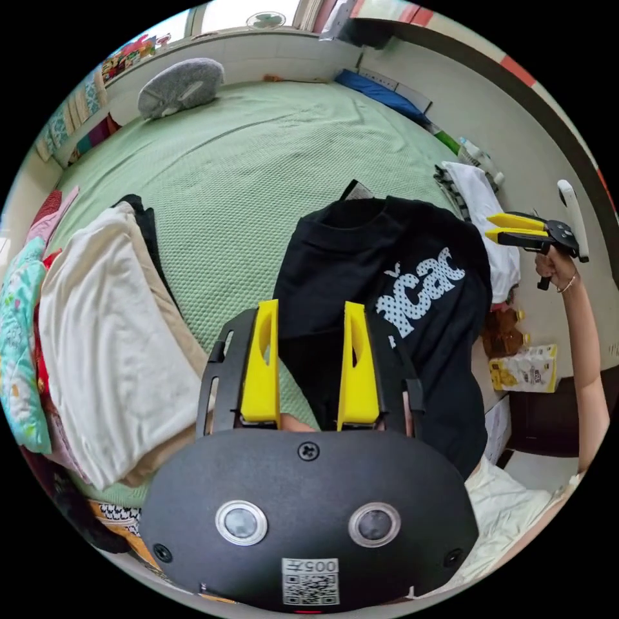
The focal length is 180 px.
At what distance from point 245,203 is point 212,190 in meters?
0.084

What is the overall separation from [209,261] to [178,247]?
2.73 inches

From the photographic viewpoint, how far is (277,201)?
0.979ft

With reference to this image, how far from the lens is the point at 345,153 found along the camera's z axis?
36.5cm

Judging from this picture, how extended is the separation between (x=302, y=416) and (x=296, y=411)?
0.041 feet

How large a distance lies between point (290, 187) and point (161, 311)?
0.315m

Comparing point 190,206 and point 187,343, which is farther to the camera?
point 190,206

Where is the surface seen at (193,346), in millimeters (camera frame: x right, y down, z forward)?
(-152, 42, 199)

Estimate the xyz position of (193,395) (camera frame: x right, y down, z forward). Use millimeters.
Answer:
(-143, 98, 177)

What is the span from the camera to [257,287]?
26.5 cm

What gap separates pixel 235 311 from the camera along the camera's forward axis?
0.826ft

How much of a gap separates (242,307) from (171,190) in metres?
0.320

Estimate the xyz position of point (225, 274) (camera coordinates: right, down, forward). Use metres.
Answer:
(-0.134, -0.061, 0.256)

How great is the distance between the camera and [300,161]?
32.9cm

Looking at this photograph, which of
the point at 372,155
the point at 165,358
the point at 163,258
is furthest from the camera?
the point at 372,155

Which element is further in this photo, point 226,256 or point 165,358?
point 226,256

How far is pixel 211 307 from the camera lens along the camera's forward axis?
245 millimetres

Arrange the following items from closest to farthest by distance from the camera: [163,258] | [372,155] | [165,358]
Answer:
[165,358] → [163,258] → [372,155]

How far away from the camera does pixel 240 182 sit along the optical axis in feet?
0.956

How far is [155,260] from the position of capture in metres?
0.230

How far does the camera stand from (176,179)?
0.872ft

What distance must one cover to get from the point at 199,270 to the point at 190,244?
57mm

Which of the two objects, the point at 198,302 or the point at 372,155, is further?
the point at 372,155
